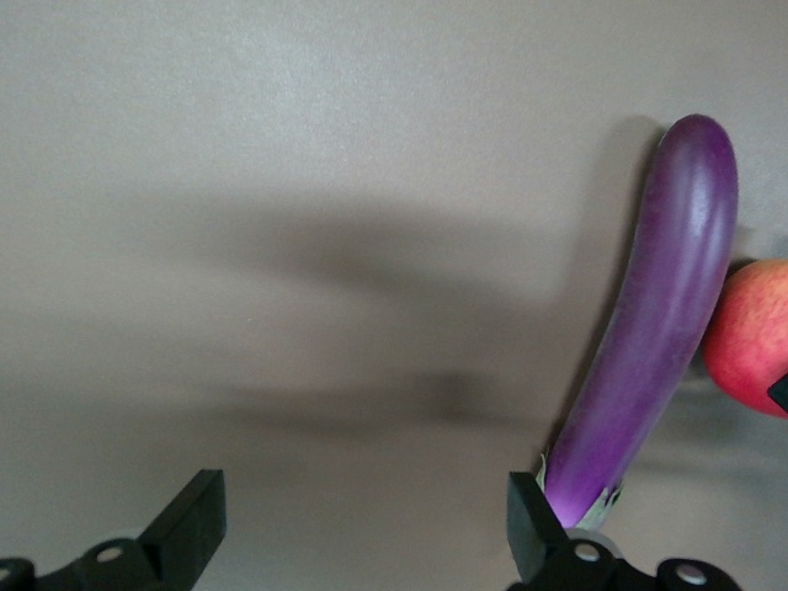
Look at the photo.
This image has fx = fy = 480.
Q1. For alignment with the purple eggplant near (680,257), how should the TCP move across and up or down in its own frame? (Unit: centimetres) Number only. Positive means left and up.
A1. (-13.2, 7.7)

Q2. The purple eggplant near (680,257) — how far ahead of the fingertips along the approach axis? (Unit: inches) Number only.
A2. 1.9

